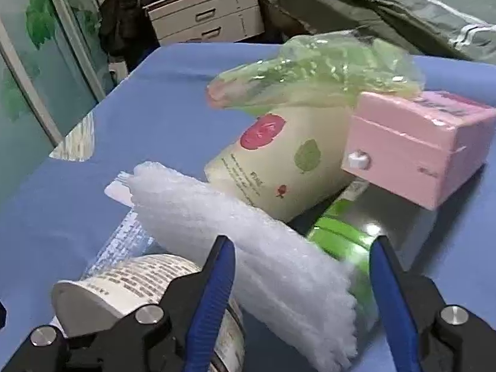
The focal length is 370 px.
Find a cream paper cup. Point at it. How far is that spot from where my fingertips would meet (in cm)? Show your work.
Where the fingertips would meet: pixel (303, 256), depth ≈ 12.9 cm
Cream paper cup: pixel (288, 159), depth ≈ 18.1 cm
Forward = object depth − fingertip depth = 18.1 − 12.9 = 5.2 cm
Right of the fingertips ≈ -0.7 cm
Down from the fingertips ≈ -3.5 cm
Total distance = √(forward² + right² + down²) = √(5.2² + (-0.7)² + (-3.5)²) = 6.3 cm
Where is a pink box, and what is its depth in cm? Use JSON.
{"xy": [418, 141], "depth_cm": 14.0}
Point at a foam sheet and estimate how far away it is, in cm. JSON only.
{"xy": [246, 248], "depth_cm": 13.6}
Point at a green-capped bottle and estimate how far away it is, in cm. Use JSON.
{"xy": [347, 242], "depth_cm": 15.2}
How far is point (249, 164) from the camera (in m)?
0.186
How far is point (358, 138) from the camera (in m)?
0.159
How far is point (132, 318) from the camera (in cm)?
7.3
